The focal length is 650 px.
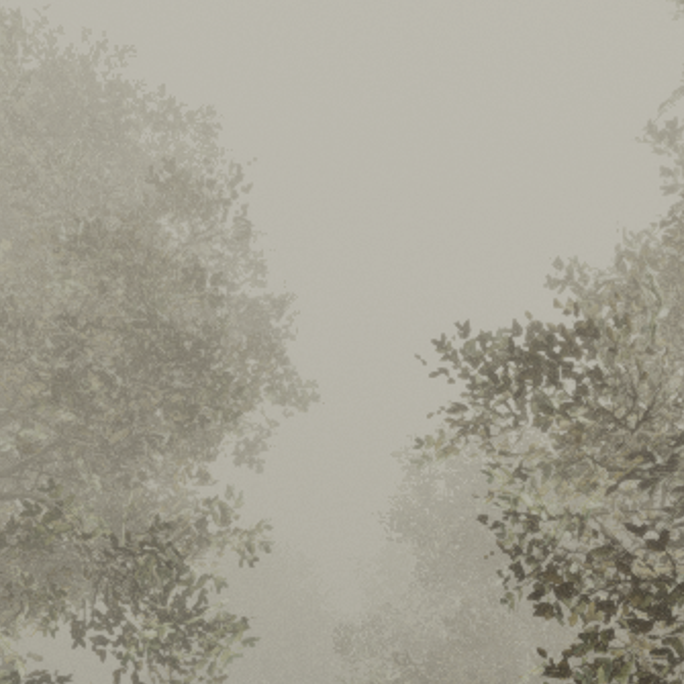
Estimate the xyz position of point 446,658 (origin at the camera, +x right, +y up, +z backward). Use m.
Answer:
(3.07, -9.60, -19.06)

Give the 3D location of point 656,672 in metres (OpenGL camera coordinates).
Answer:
(2.25, -2.43, -4.79)

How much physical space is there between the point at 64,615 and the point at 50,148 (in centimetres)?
852

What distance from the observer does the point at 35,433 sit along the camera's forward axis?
953cm

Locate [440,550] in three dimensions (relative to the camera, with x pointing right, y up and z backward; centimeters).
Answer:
(280, -628, -1927)

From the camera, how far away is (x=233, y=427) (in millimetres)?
11845

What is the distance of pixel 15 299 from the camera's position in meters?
9.73

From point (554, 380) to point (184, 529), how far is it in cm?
690

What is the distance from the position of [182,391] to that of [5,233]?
7023 millimetres

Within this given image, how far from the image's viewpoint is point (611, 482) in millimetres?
6399

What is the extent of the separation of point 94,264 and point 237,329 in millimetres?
5260

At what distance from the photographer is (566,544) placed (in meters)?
19.5

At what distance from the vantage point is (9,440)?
9286 millimetres

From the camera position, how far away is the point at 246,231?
11.2 m

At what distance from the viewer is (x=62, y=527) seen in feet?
25.8
